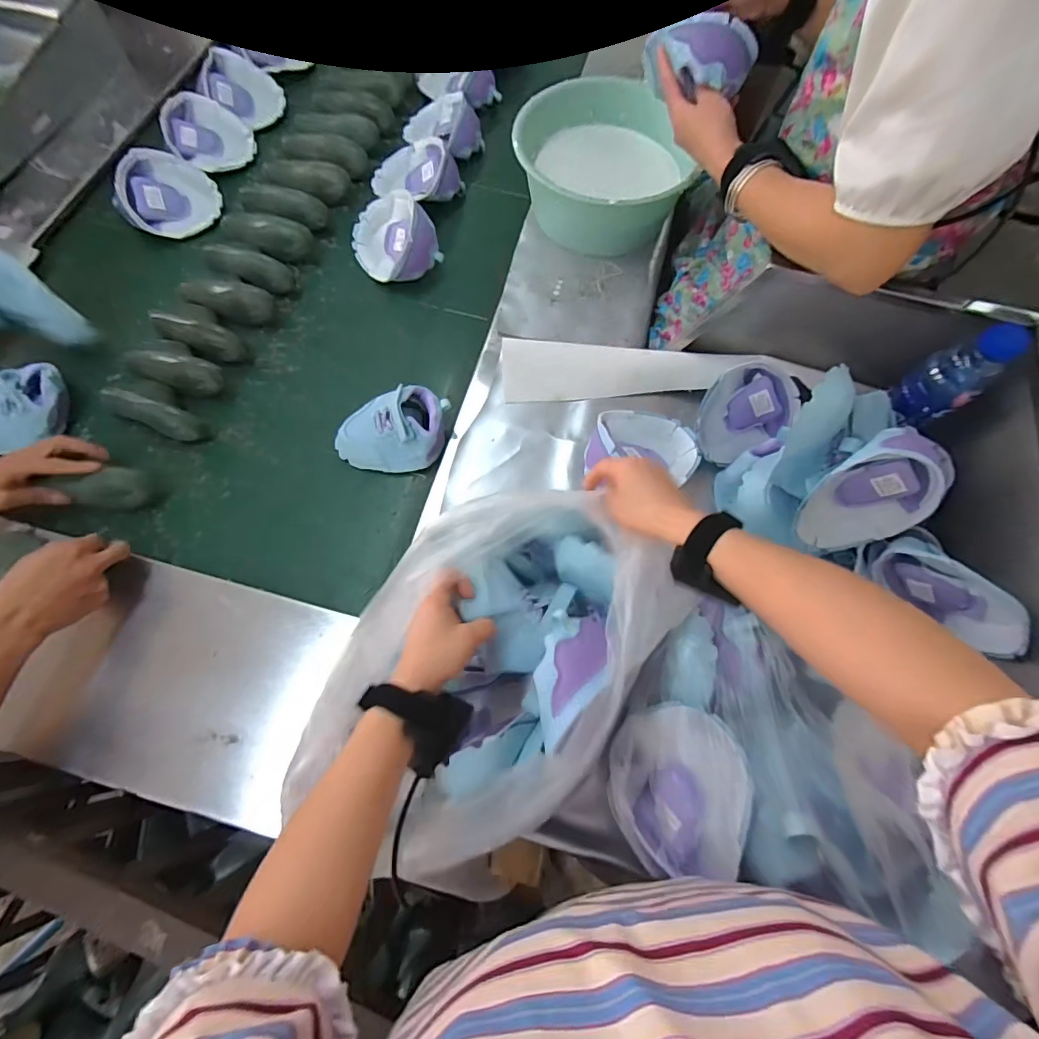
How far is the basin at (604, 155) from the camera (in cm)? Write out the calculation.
Edges: (519, 165), (697, 165)
True span ≈ 31.1 cm
Span in the image = 697 - 519 = 178 px
Focal length ≈ 480 px
Distance = focal length × true span / span in the image = 480 × 31.1 / 178 = 83.9 cm
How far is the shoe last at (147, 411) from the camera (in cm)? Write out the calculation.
Edges: (101, 390), (206, 438)
True span ≈ 16.9 cm
Span in the image = √((206 - 101)² + (438 - 390)²) = 115 px
Distance = focal length × true span / span in the image = 480 × 16.9 / 115 = 70.5 cm
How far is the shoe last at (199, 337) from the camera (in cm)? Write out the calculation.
Edges: (154, 310), (249, 360)
True span ≈ 17.0 cm
Span in the image = √((249 - 154)² + (360 - 310)²) = 107 px
Distance = focal length × true span / span in the image = 480 × 17.0 / 107 = 76.3 cm
